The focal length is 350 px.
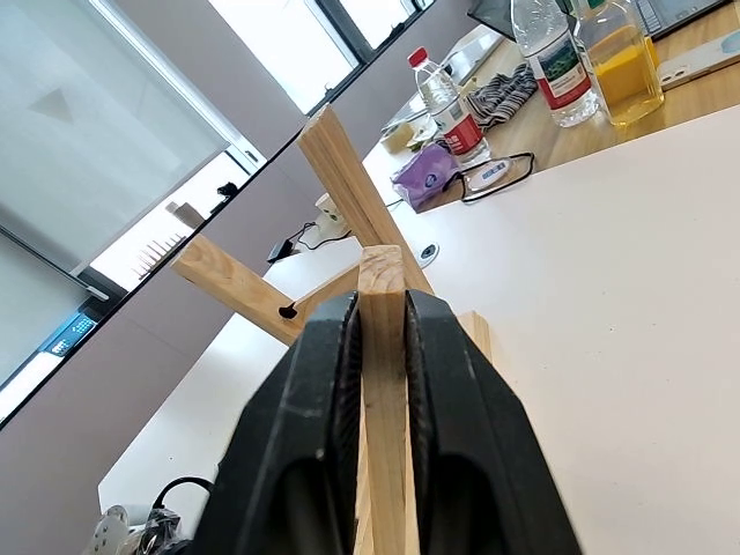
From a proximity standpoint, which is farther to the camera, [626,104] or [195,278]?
[626,104]

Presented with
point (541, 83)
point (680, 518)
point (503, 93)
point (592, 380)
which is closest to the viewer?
point (680, 518)

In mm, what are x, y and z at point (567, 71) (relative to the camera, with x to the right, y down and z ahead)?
(266, -305, 499)

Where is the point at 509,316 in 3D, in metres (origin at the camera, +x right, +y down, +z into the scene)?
(0.127, 0.030, 0.345)

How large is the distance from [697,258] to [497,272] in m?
0.17

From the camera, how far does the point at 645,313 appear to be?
10.23 inches

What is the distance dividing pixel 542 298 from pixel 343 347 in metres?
0.31

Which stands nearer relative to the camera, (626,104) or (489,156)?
(626,104)

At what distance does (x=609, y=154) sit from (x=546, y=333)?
9.94 inches

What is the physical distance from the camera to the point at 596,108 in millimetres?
523

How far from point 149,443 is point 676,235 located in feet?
3.20

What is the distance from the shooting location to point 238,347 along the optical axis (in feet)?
2.67

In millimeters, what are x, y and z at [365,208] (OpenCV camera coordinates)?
(-8, -45, 202)

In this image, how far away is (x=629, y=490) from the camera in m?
0.20

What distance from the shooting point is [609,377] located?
0.811 feet

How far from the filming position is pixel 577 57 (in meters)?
0.49

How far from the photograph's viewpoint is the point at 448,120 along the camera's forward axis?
0.63m

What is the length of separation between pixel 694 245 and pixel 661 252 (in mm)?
21

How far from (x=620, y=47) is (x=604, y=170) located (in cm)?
15.1

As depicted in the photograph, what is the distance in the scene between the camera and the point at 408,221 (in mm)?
653

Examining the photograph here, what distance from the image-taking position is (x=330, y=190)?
199 millimetres

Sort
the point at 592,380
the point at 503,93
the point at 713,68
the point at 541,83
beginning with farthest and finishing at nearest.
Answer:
1. the point at 503,93
2. the point at 541,83
3. the point at 713,68
4. the point at 592,380

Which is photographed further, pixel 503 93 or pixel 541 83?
pixel 503 93
